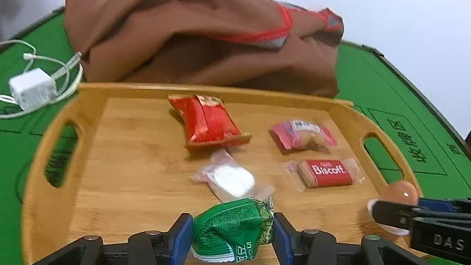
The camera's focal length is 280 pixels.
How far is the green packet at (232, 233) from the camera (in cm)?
15.4
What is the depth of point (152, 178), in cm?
23.7
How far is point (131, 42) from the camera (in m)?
0.292
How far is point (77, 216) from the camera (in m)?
0.192
